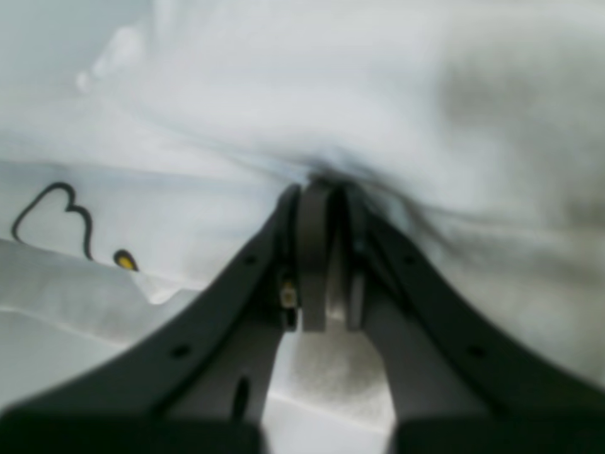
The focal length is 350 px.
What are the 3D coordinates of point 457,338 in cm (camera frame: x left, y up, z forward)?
(-2.7, -2.0, 5.8)

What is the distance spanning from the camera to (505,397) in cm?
4.6

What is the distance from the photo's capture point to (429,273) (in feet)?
0.252

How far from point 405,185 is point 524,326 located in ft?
0.183

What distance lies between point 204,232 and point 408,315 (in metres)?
0.100

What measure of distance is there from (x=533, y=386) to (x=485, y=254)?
64 millimetres

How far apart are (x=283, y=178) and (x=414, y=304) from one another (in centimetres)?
8.1

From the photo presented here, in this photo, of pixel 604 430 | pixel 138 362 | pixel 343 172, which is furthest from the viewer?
pixel 343 172

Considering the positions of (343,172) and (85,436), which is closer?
(85,436)

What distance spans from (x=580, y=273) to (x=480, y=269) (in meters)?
0.027

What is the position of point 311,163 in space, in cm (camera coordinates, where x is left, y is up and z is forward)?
(-0.3, 2.3, 12.4)

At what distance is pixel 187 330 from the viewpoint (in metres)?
0.065

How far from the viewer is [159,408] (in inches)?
1.95

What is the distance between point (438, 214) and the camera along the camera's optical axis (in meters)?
0.108

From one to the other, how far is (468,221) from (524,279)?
24mm

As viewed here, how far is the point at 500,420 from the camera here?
0.123ft

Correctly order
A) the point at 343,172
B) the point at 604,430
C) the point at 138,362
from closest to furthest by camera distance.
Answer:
the point at 604,430, the point at 138,362, the point at 343,172

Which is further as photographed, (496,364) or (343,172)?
(343,172)

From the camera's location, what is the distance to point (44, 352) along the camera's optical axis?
0.212 metres

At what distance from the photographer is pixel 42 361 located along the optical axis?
21.4 cm

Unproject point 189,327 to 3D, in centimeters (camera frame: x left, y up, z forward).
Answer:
(2.0, -1.8, 6.5)

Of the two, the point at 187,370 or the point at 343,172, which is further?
the point at 343,172

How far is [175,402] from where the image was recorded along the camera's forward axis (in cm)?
5.1
